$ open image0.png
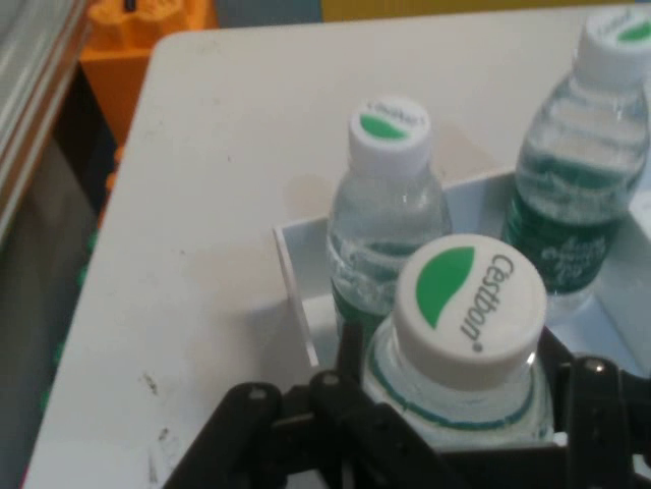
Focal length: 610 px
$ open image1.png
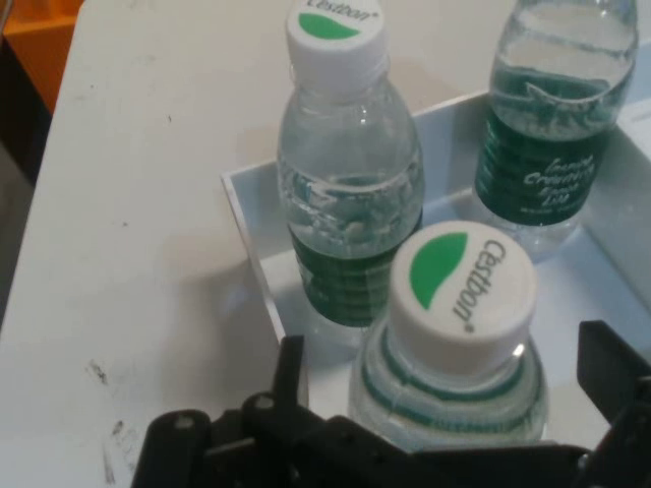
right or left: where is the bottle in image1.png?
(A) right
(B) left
A
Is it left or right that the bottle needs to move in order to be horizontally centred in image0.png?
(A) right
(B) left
B
